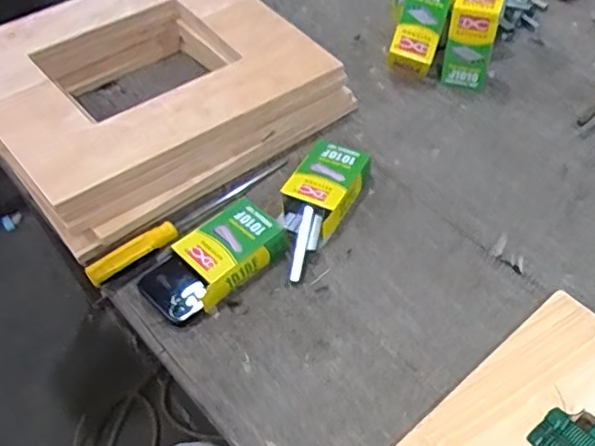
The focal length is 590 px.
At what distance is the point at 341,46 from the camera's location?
983 mm

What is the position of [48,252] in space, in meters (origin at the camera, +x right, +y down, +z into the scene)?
(-0.566, 0.071, 1.376)

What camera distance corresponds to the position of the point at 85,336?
1.329 meters

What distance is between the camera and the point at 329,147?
77.2 cm

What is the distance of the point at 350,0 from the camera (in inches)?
42.83

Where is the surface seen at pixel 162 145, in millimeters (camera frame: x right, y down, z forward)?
(-158, -89, 724)

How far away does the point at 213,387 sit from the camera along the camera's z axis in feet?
1.921

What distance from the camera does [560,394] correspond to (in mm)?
542

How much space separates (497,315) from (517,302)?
2.7 cm

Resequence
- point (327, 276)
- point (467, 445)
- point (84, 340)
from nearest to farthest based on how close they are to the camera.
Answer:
point (467, 445), point (327, 276), point (84, 340)

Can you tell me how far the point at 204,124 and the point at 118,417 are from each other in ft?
2.116

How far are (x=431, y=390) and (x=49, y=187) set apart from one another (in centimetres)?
47.1

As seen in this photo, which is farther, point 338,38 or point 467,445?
point 338,38

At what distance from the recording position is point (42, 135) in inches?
29.66

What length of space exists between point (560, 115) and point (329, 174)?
362 mm

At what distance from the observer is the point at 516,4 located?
3.310 feet

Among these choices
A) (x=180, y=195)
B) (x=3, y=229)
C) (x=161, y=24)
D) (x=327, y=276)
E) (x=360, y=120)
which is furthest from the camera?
(x=3, y=229)

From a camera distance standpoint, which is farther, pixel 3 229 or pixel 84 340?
pixel 3 229

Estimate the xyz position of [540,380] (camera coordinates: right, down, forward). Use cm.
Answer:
(23.8, 15.4, 55.3)

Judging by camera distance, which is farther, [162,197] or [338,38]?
[338,38]

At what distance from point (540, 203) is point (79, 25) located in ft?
2.277

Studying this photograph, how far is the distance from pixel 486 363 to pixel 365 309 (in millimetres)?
144

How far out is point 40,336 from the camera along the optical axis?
1329 mm
